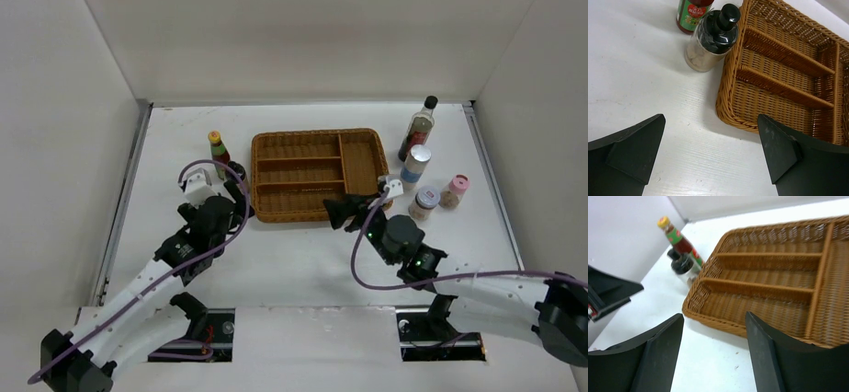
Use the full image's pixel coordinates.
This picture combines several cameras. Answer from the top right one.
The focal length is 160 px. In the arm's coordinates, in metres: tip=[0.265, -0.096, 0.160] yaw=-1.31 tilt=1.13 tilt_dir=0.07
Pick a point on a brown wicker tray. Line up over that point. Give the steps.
Brown wicker tray: at (726, 112)
Spot straight below the gripper: (680, 125)
Offset right in the picture ≈ 0.061 m
Offset up in the picture ≈ 0.019 m
Picture right, in the arm's axes = (cos(yaw), sin(yaw)) = (cos(-1.31), sin(-1.31)) = (0.258, -0.966)
Picture up, in the arm's axes = (-sin(yaw), cos(yaw)) = (0.966, 0.258)
Move = offset right × picture right + offset up × picture up = 0.061 × (0.258, -0.966) + 0.019 × (0.966, 0.258) = (0.034, -0.054) m
New position = tip + move = (0.265, -0.096) + (0.034, -0.054) = (0.299, -0.150) m
Length of the move = √(0.034² + (-0.054)²) = 0.064 m
Lined up before the move (within 0.02 m)? 0.064 ≥ 0.02, so no
